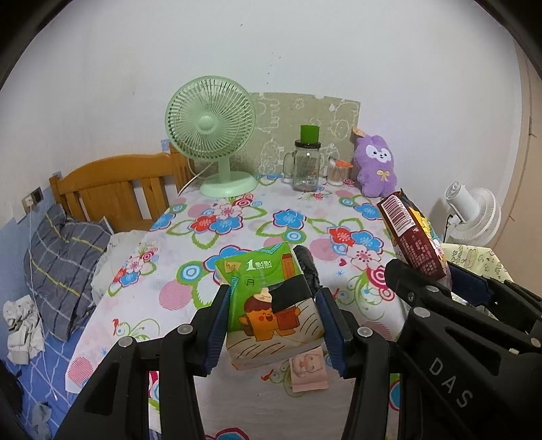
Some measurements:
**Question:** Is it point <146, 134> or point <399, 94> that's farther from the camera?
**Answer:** Point <146, 134> is further.

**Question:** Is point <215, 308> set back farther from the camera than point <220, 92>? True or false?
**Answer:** False

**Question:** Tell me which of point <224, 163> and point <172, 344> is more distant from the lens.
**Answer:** It would be point <224, 163>.

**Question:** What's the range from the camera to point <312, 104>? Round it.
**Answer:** It's 22 inches away.

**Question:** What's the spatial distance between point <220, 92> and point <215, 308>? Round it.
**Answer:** I get 17 inches.

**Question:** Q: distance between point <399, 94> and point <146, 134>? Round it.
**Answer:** It's about 36 inches.

